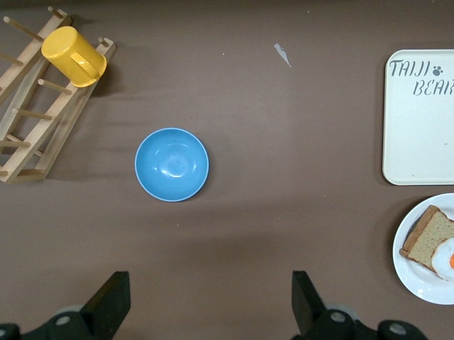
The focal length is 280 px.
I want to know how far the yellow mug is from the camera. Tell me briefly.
The camera is 42.1 centimetres from the yellow mug.
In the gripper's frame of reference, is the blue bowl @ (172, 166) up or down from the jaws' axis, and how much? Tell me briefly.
It's 4.3 centimetres up in the gripper's frame.
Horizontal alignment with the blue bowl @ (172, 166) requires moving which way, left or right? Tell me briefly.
Going by the photo, left.
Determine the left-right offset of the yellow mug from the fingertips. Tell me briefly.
Roughly 24.3 centimetres to the left.
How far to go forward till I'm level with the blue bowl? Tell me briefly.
The blue bowl: 37.7 centimetres.
